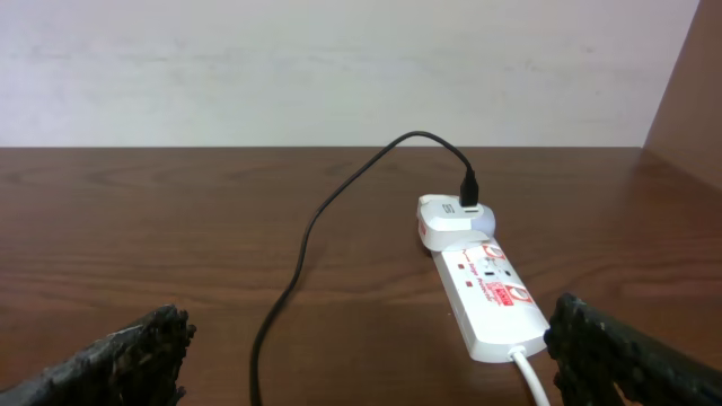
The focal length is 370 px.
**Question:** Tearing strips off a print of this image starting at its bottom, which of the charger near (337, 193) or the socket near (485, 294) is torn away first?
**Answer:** the socket

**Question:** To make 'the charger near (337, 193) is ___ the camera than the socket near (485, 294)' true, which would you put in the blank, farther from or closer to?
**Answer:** farther from

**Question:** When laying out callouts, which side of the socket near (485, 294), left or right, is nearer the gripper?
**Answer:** left

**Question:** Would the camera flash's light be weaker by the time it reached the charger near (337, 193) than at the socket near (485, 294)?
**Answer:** yes

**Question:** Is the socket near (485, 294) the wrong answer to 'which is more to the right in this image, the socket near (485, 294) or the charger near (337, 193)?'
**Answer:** no

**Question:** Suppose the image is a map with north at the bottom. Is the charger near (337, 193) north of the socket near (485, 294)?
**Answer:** no

